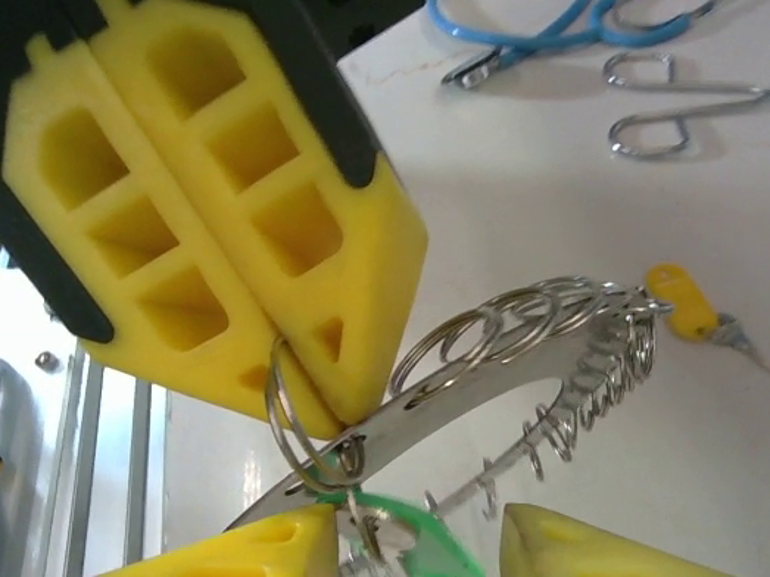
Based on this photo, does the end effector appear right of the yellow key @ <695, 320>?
No
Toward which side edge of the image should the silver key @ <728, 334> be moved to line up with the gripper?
left
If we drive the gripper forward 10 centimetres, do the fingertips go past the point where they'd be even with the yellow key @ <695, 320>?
No
